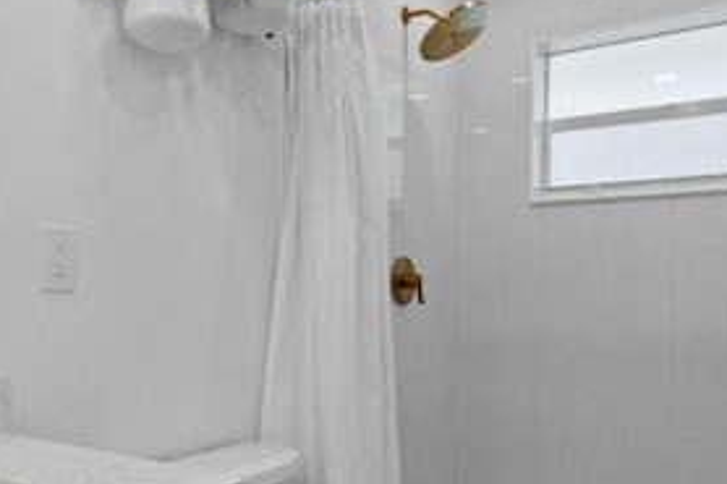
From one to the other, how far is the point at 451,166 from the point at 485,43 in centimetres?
50

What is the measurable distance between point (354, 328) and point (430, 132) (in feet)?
3.83

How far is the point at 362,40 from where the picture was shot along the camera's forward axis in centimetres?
203

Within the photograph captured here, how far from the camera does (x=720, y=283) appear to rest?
260 centimetres

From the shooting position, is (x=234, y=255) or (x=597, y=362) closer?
(x=234, y=255)

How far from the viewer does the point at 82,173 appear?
150 cm

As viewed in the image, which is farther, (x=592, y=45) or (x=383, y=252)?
(x=592, y=45)

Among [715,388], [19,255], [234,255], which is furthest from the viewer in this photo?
[715,388]

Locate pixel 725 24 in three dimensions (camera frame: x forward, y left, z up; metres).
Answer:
(2.73, -1.16, 0.69)

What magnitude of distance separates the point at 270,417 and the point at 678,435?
1473 millimetres

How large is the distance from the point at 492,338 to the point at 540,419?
34cm

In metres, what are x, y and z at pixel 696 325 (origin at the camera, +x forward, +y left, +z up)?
(2.63, -1.07, -0.29)

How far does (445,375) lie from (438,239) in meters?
0.51

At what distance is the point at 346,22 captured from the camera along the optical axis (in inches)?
79.0

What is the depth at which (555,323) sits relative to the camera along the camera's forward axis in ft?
9.35

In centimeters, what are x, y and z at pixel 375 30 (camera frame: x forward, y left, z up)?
(250, -2, 65)

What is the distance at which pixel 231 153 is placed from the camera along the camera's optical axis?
6.26ft

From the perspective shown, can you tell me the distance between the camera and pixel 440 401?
2824mm

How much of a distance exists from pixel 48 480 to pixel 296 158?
1193 millimetres

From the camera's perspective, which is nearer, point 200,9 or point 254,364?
point 200,9

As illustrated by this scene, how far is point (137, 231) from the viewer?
5.33 feet

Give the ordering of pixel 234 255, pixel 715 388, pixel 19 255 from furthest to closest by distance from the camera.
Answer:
pixel 715 388
pixel 234 255
pixel 19 255

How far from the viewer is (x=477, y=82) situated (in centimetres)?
308
